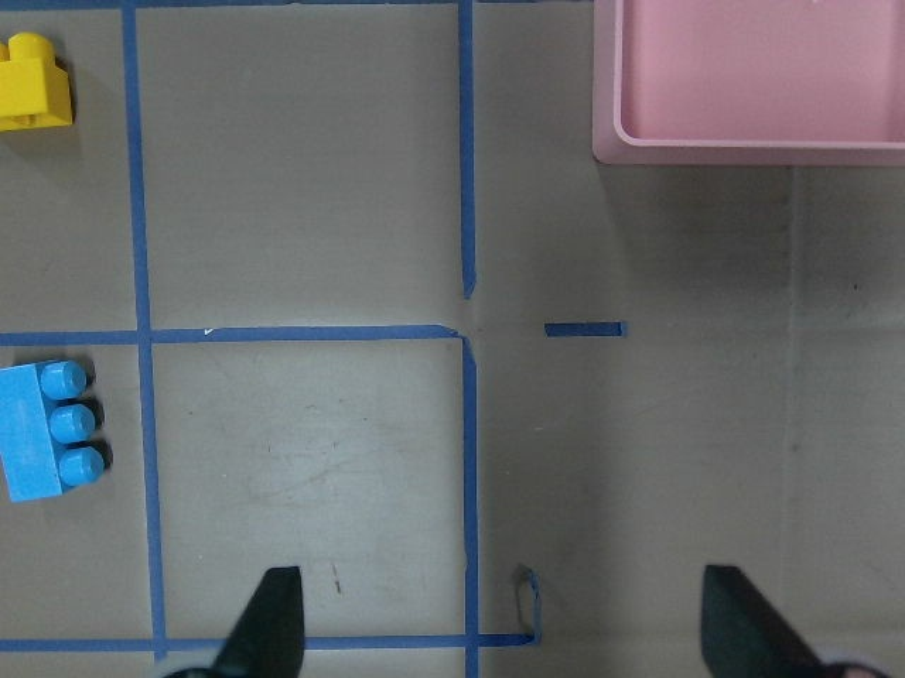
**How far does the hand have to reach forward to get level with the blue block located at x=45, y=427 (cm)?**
29.3

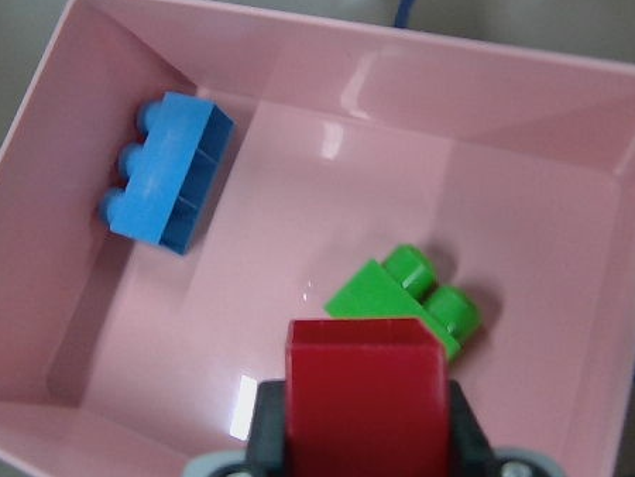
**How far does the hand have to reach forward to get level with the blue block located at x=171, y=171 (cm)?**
24.7

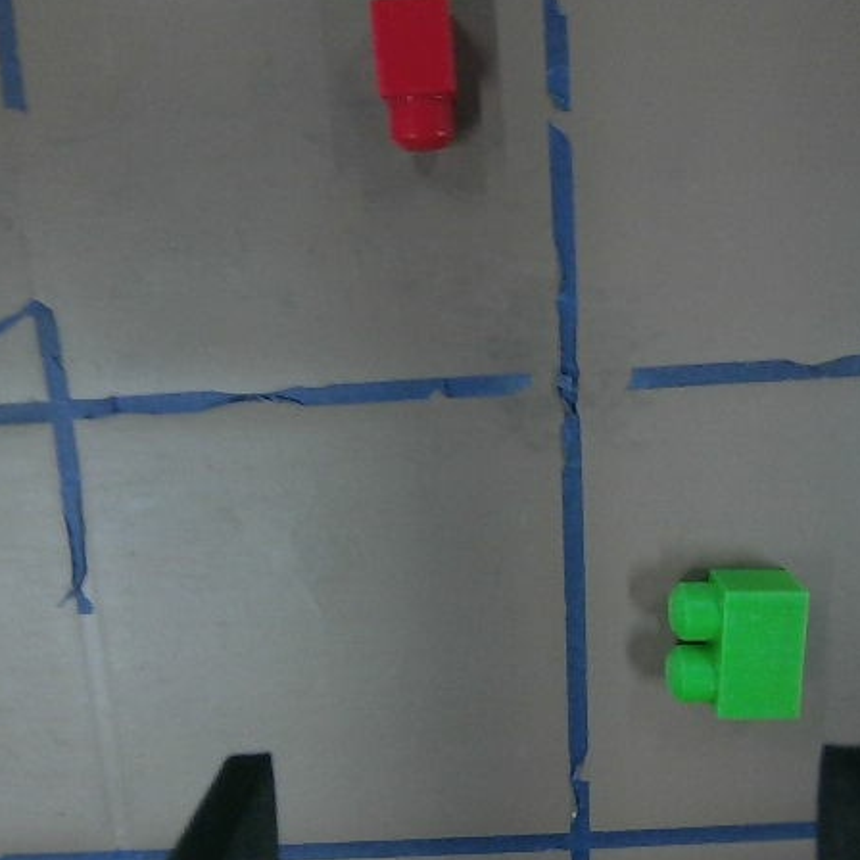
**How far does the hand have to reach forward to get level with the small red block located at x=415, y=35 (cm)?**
21.6

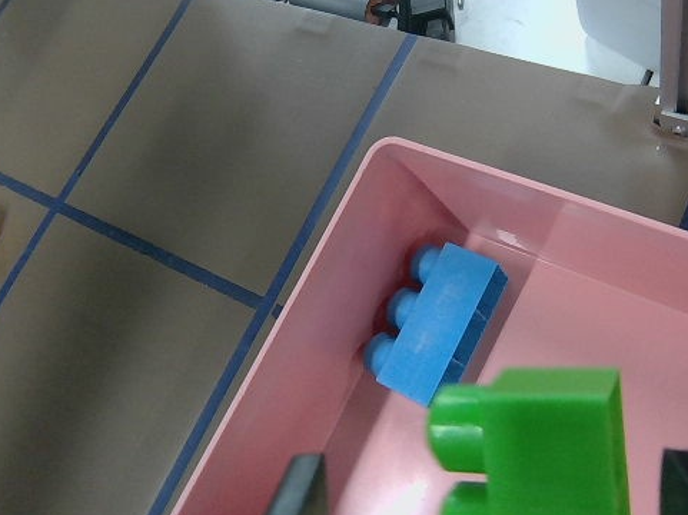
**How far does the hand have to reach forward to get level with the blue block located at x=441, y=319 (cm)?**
23.4

